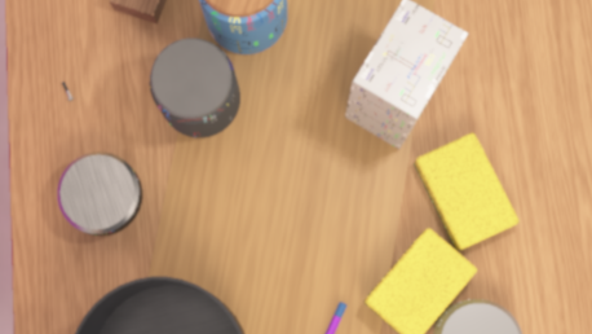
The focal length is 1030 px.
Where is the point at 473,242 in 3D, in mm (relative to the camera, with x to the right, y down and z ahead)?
(177, 75, 1051)

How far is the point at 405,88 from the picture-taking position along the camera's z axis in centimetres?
92.8

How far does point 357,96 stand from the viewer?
3.196ft

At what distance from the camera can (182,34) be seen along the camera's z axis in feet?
3.655

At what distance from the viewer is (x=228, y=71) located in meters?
0.997

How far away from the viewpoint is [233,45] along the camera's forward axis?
1.073m

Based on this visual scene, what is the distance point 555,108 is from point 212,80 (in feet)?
1.206

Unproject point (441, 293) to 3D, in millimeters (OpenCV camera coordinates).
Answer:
(142, 123, 1033)

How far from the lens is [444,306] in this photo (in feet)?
3.382

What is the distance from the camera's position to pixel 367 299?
103.3 cm

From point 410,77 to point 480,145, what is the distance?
0.171 meters

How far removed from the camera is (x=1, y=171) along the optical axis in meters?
1.716
